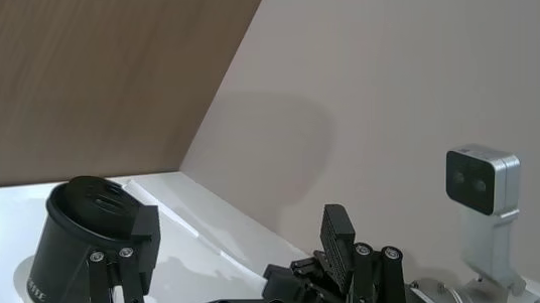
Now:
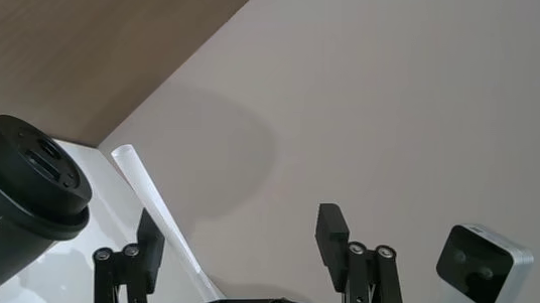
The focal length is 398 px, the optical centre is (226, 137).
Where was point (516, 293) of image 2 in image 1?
[514, 195]
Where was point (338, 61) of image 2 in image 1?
[362, 20]
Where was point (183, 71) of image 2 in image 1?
[227, 80]
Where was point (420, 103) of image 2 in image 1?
[458, 28]
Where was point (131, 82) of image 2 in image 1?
[184, 106]
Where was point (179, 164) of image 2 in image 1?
[250, 161]
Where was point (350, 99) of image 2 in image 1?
[385, 50]
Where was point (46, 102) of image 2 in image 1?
[121, 148]
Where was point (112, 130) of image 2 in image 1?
[186, 150]
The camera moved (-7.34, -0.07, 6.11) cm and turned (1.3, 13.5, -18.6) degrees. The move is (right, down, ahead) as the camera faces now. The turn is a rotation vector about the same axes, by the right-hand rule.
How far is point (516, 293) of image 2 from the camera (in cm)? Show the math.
Same point in image 1: (514, 195)
Lens distortion: small
Without the rotation = (514, 195) rotated by (-1.3, -13.5, 18.6) degrees = (363, 262)
Shift in x = 363 - 516 = -153 px
Pixels from centre = 363 - 226 = 137 px
Depth = (focal length · move right - pixels from centre · move ahead) / shift = (398 · (-7.34) - 137 · 6.11) / (-153) = (-2921.32 - 837.07) / (-153) = -3758.39 / (-153) = 24.6 cm
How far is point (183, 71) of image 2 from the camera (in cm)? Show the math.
Same point in image 1: (227, 80)
Lens distortion: small
Without the rotation = (227, 80) rotated by (-1.3, -13.5, 18.6) degrees = (151, 76)
Shift in x = 151 - 183 = -32 px
Pixels from centre = 151 - 226 = -75 px
Depth = (focal length · move right - pixels from centre · move ahead) / shift = (398 · (-7.34) - (-75) · 6.11) / (-32) = (-2921.32 - (-458.25)) / (-32) = -2463.07 / (-32) = 77.0 cm
